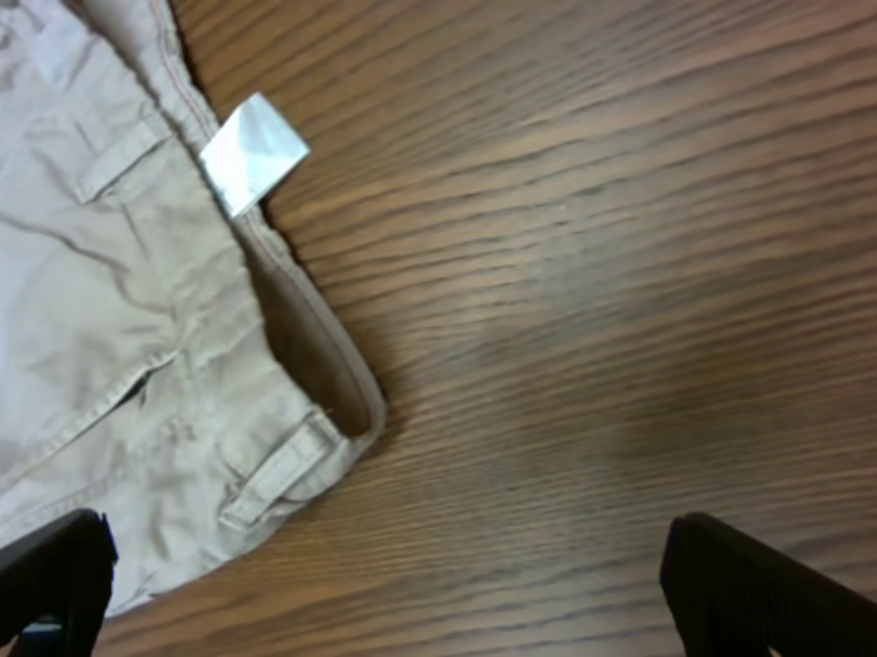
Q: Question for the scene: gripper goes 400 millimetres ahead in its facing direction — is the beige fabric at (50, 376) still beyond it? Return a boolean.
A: false
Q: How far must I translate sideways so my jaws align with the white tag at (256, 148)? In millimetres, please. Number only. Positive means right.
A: -57
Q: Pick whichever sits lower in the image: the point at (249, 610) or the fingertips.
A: the point at (249, 610)
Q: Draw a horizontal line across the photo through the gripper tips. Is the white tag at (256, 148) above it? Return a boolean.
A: true
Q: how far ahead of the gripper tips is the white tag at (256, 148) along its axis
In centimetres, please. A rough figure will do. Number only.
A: 19
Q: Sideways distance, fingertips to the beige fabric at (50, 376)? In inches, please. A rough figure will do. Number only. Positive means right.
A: -6
